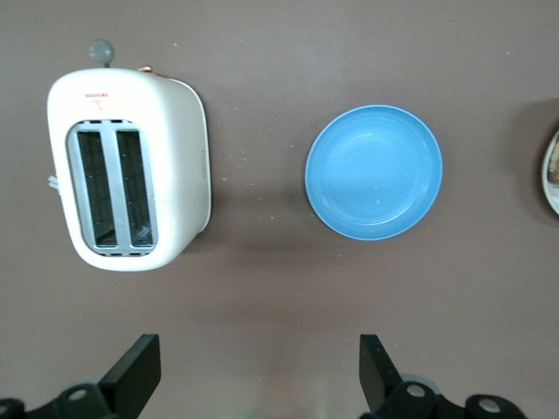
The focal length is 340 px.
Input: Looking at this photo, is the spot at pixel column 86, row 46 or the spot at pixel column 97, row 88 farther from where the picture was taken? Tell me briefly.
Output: The spot at pixel column 86, row 46 is deeper.
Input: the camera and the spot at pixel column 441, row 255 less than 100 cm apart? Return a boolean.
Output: true
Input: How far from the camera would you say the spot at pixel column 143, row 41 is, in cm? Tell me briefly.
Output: Roughly 47.1 cm from the viewpoint.
